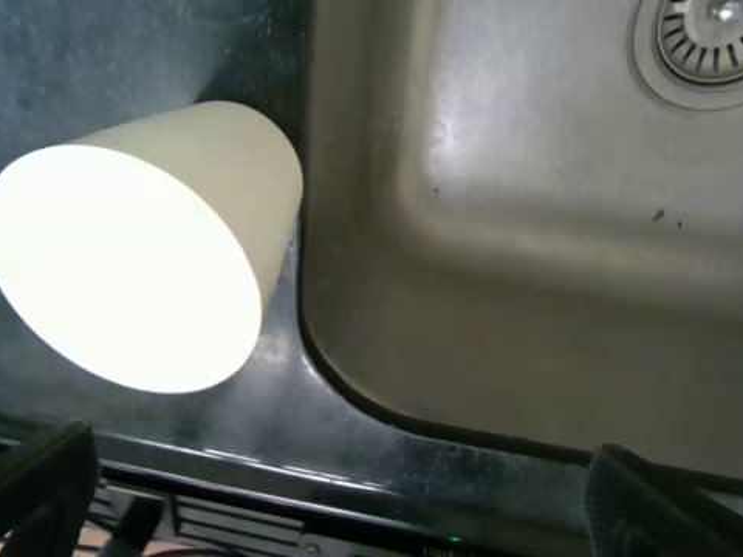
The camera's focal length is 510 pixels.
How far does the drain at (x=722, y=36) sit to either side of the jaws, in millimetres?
right 226 mm

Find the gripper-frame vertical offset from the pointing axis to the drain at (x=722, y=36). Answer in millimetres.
up 64 mm

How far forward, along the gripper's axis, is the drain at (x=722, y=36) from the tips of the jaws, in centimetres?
27.5 cm

